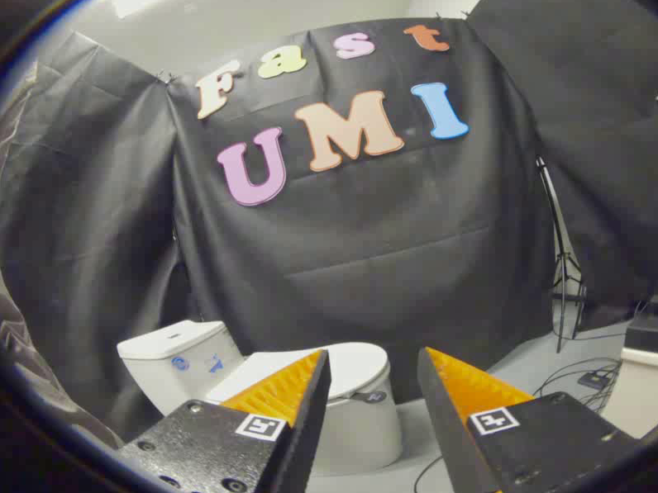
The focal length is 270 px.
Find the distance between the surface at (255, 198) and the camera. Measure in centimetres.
92.9 cm
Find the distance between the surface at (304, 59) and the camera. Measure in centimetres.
88.4 cm
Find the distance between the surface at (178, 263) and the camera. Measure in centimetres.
89.1 cm
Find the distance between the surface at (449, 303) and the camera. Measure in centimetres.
81.8 cm
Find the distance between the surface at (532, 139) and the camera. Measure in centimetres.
76.4 cm
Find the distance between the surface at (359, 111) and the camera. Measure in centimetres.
85.1 cm
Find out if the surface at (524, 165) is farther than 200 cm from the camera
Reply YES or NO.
NO
